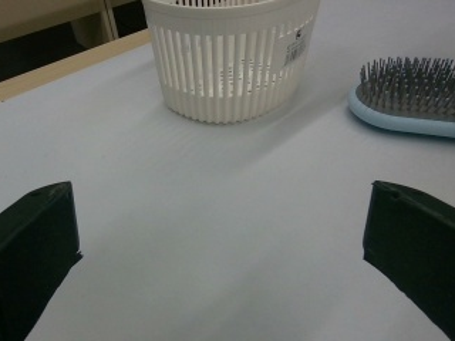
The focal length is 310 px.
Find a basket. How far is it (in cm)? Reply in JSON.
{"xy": [231, 44], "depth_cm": 23.2}
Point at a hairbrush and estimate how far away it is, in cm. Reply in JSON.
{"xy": [430, 95], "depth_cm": 26.2}
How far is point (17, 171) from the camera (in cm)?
25.5
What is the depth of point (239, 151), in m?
0.260
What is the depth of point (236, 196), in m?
0.224
